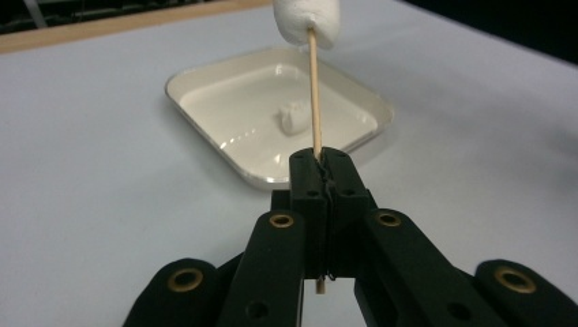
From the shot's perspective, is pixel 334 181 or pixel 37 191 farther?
pixel 37 191

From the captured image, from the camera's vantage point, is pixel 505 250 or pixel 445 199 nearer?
pixel 505 250

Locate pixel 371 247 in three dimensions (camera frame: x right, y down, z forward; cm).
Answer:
(1.9, 1.9, 6.7)

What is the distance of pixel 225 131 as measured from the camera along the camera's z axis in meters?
0.23

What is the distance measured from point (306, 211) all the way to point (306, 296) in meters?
0.09

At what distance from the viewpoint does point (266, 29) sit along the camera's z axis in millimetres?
382

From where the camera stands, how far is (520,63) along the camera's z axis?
0.39m

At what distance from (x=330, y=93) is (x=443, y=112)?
11.2 centimetres

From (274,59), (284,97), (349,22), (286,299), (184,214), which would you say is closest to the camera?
(286,299)

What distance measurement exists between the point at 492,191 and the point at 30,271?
294mm

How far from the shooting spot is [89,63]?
286 millimetres

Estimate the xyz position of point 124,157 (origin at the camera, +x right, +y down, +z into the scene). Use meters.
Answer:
(-0.116, -0.005, 0.208)

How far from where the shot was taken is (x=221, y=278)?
0.06 m

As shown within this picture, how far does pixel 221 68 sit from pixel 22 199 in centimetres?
17.9

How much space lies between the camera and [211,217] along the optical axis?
0.594 feet

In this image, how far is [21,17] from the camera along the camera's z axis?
1276 mm

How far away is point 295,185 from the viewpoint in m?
0.08

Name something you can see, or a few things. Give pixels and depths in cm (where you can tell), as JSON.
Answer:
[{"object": "thin wooden skewer", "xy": [314, 87]}, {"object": "tray", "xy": [205, 82], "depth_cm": 27.1}, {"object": "white marshmallow", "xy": [306, 21], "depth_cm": 14.9}]
